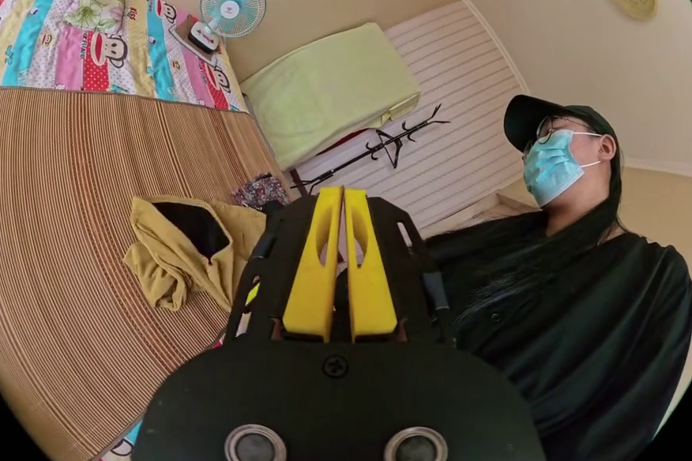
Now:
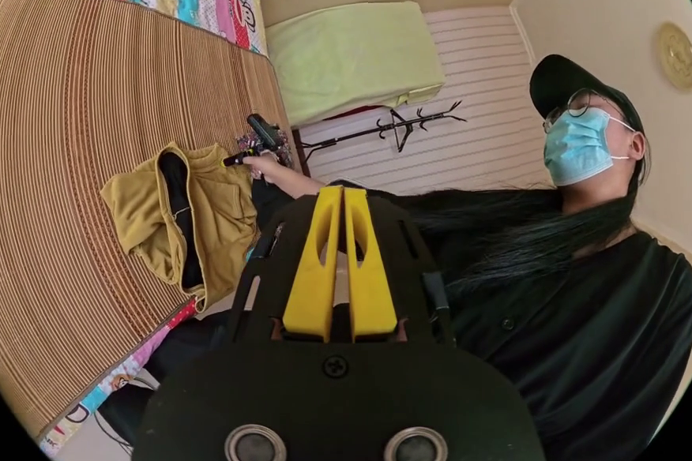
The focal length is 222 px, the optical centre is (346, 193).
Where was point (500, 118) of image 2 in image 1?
[483, 110]
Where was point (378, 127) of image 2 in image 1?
[369, 150]
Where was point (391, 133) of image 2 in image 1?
[382, 153]
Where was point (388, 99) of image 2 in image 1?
[371, 120]
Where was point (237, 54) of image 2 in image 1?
[218, 117]
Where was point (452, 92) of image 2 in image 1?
[430, 98]
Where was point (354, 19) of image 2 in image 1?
[321, 54]
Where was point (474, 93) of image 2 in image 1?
[451, 93]
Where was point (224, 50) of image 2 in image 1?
[206, 117]
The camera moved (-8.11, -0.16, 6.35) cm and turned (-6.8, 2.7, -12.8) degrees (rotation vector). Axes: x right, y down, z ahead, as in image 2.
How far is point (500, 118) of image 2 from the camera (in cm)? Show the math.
Same point in image 1: (483, 110)
Lens distortion: too large to triangulate
Depth ≈ 228.9 cm
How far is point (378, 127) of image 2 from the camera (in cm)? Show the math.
Same point in image 1: (369, 150)
Lens distortion: small
Without the rotation = (369, 150) rotated by (6.8, -2.7, 12.8) degrees = (371, 128)
Shift in x = 371 - 378 = -7 px, too small to triangulate
Depth ≈ 243.6 cm
